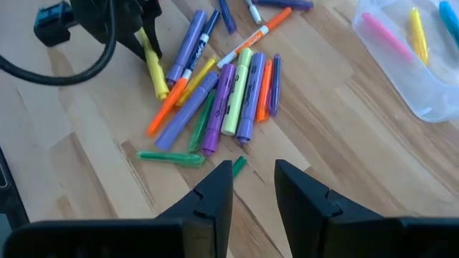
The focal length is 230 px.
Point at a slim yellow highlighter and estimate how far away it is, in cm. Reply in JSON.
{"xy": [419, 43], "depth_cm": 29.8}
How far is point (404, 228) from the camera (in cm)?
3.5
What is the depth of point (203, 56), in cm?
32.9
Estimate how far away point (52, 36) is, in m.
0.266
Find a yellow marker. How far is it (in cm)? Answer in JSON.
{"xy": [195, 82], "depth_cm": 30.9}
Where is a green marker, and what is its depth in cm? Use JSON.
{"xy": [234, 100], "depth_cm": 28.8}
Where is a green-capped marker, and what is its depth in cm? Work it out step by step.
Pixel: (195, 143)
Endpoints: (192, 151), (213, 89)
Apparent size = sqrt((213 - 192)^2 + (151 - 89)^2) = 65 px
True size: about 8.4 cm
Distance = focal length * true size / apparent size = 230 * 8.4 / 65 = 29.7 cm
